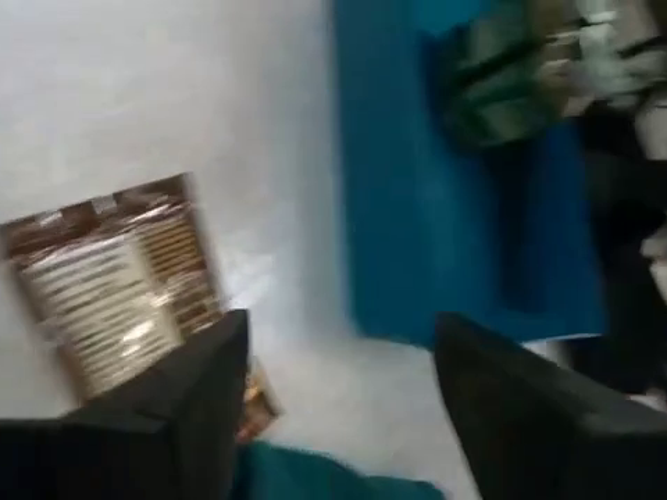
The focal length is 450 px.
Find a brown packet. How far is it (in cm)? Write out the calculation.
Position in the image: (104, 256)
Edge pixels: (30, 316), (211, 261)
Span in pixels = √((211 − 30)² + (316 − 261)²) = 189 px
Physical span ≈ 7.4 cm
Distance = focal length × physical span / span in pixels = 450 × 7.4 / 189 = 17.6 cm
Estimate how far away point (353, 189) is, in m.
0.261
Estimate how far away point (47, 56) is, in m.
0.180
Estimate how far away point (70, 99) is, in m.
0.183
